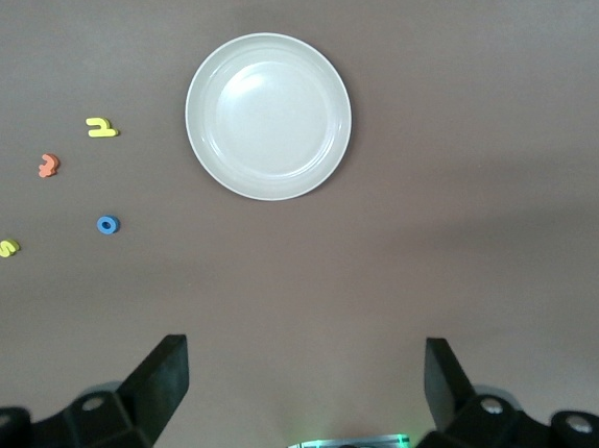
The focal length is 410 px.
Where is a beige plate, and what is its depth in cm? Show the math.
Location: (268, 118)
Endpoints: (185, 116), (352, 116)
Span in pixels = 352 - 185 = 167 px
Actual span ≈ 20.0 cm
Depth = focal length × actual span / span in pixels = 410 × 20.0 / 167 = 49.1 cm
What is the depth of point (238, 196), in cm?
53.4
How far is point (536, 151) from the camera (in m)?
0.525
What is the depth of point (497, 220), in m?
0.549
